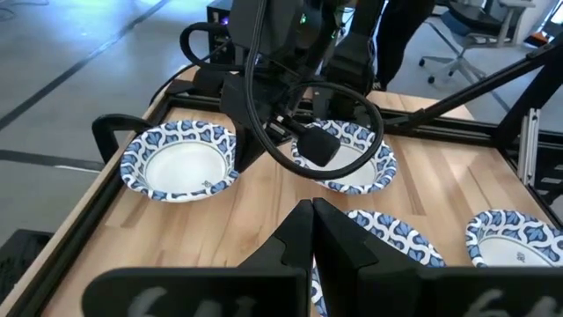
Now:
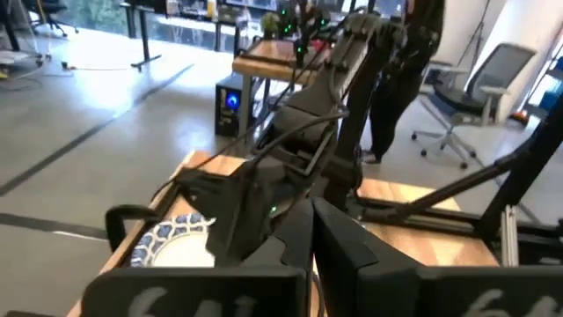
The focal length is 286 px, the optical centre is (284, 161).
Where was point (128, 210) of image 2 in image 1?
[117, 120]
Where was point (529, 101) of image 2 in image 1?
[551, 20]
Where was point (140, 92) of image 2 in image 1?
[125, 21]
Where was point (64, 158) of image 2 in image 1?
[54, 93]
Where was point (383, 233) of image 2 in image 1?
[392, 143]
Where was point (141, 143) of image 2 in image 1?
[133, 75]
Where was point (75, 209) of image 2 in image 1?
[74, 143]
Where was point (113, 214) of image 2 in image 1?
[101, 125]
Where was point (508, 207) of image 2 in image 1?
[532, 110]
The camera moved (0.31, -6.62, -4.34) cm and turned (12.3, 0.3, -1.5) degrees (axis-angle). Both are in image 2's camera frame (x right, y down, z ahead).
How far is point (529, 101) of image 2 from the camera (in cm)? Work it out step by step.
Match in image 1: (551, 20)
Lens distortion: small
Without the rotation = (551, 20) rotated by (-12.3, -0.3, 1.5) degrees = (531, 97)
Shift in y = 97 − 101 = -4 px, too small to triangulate
Depth ≈ 425.6 cm
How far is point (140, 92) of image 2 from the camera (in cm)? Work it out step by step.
Match in image 1: (125, 21)
Lens distortion: small
Without the rotation = (125, 21) rotated by (-12.3, -0.3, 1.5) degrees = (138, 87)
Shift in y = 87 − 92 = -5 px, too small to triangulate
Depth ≈ 327.6 cm
